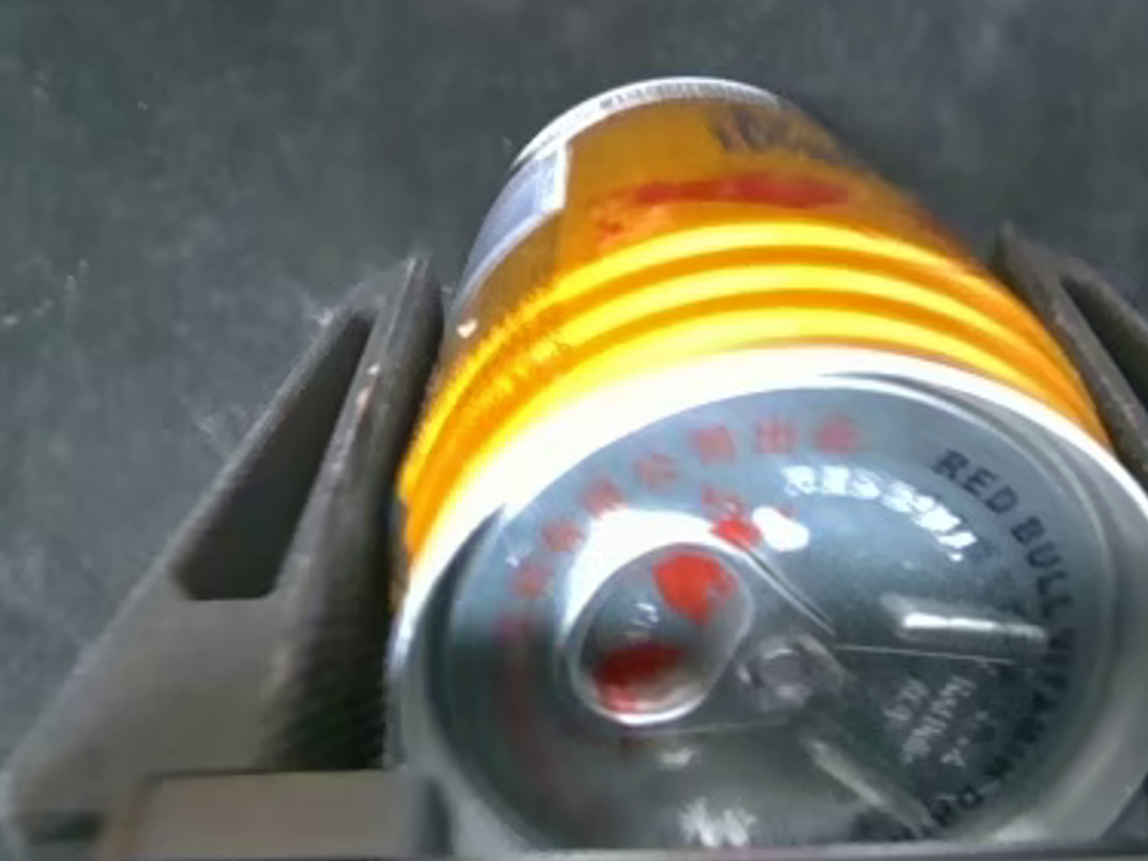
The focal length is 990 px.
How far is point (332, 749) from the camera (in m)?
0.073
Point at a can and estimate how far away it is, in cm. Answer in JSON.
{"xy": [791, 620], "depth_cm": 7.4}
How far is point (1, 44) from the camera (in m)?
0.144
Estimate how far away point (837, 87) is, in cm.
16.6
